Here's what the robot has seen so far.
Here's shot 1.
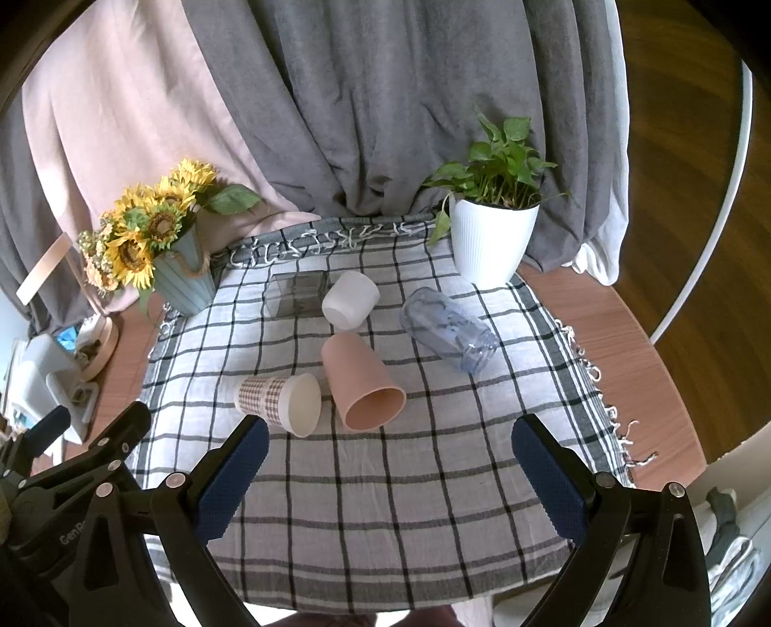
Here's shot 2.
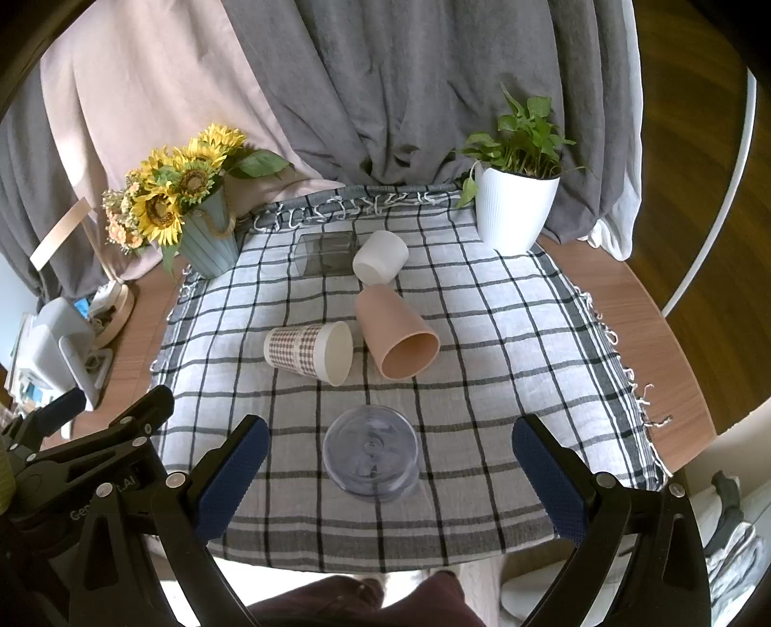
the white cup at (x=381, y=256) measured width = 66 mm
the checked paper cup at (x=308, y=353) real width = 60 mm
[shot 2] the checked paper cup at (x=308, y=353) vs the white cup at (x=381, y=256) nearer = the checked paper cup
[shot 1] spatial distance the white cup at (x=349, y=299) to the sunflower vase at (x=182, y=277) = 310 mm
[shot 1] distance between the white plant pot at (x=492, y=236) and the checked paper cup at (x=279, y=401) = 347 mm
